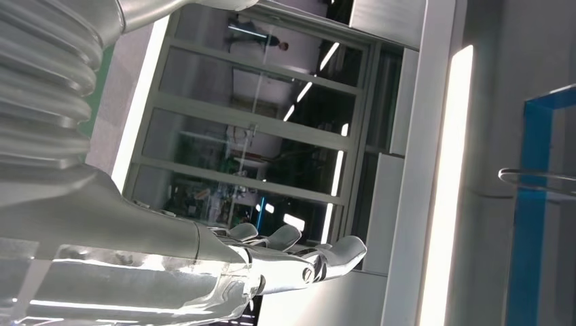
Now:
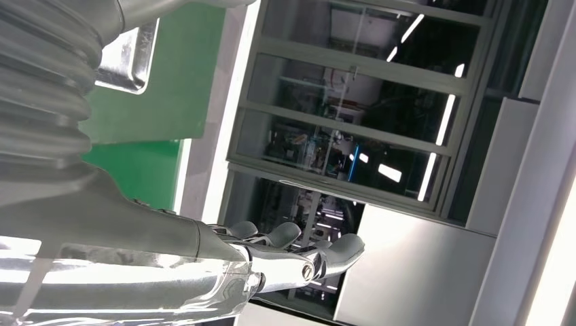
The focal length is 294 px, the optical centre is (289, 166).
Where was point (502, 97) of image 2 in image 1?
[378, 152]
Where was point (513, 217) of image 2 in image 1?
[397, 256]
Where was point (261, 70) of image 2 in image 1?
[159, 124]
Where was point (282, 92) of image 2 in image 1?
[183, 146]
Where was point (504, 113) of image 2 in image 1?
[380, 166]
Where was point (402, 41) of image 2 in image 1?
[298, 100]
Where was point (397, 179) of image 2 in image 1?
[301, 228]
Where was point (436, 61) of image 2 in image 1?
[326, 120]
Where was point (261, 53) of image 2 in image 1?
[158, 109]
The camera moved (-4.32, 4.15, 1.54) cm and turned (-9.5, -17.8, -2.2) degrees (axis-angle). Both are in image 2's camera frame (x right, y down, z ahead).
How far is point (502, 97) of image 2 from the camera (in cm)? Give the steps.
In image 1: (378, 152)
Lens distortion: small
Corrected for the turn = (378, 152) rotated by (9.5, 17.8, 2.2) degrees = (498, 101)
Parallax in x = 498 - 502 = -4 px, too small to triangulate
Depth by eye ~ 233.9 cm
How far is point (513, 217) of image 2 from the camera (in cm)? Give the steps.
In image 1: (397, 256)
Lens distortion: small
Corrected for the turn = (397, 256) rotated by (9.5, 17.8, 2.2) degrees = (507, 222)
Parallax in x = 507 - 513 = -6 px, too small to triangulate
Depth by eye ~ 217.6 cm
